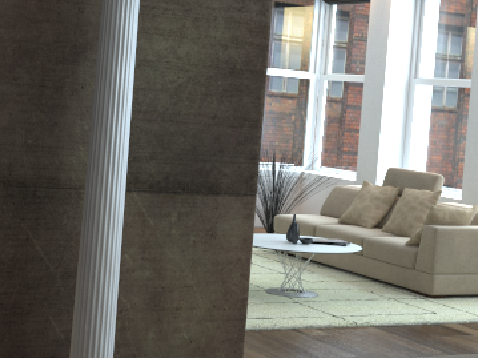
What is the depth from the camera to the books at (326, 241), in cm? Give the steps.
Edge pixels: (299, 240), (354, 244)
Physical size across the view ≈ 42.4 cm
Apparent size = √((354 - 299)² + (244 - 240)²) = 55 px
Focal length ≈ 1180 px
Distance from the camera = focal length · physical size / apparent size = 1180 · 42.4 / 55 = 909.7 cm
